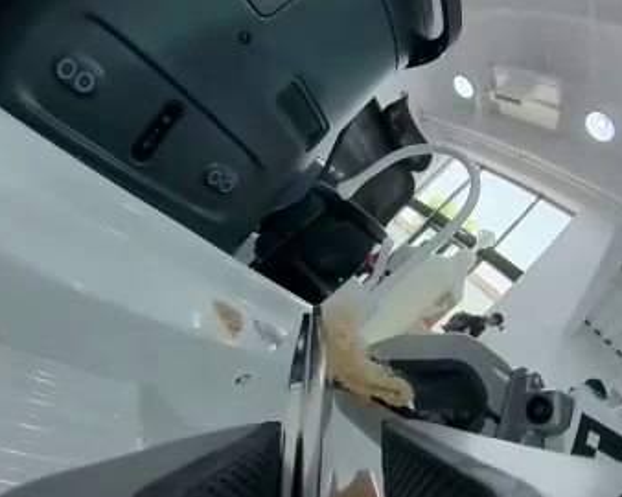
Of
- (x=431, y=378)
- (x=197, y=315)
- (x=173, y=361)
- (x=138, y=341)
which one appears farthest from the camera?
(x=197, y=315)

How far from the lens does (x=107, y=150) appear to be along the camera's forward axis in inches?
11.90

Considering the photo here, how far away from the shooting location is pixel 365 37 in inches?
15.42

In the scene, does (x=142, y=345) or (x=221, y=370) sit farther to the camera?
(x=221, y=370)

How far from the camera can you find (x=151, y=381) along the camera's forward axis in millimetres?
200

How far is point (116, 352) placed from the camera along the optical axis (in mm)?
175

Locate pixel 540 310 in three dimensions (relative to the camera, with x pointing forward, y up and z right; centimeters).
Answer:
(352.0, -88.1, 364.4)

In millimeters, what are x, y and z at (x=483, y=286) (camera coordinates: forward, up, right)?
(4515, -626, 3153)

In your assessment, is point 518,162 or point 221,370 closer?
point 221,370

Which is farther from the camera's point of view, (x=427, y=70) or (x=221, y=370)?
(x=427, y=70)

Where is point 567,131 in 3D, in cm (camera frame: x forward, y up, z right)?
(373.3, 229.4, 449.3)

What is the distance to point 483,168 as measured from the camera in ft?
18.140

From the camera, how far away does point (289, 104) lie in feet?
1.322

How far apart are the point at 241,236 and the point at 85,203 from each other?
0.349 m

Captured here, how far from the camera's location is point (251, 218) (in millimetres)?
517

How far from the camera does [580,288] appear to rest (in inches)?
127.67

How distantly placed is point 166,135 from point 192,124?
3.6 cm

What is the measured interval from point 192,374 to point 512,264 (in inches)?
218.91

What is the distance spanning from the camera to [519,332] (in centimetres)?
356.9

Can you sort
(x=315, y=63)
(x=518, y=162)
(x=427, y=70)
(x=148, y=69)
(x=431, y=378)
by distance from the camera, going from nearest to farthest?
(x=431, y=378) → (x=148, y=69) → (x=315, y=63) → (x=518, y=162) → (x=427, y=70)

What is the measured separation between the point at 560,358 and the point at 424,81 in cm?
604.5

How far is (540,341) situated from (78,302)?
198.55 inches

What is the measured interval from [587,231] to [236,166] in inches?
223.72
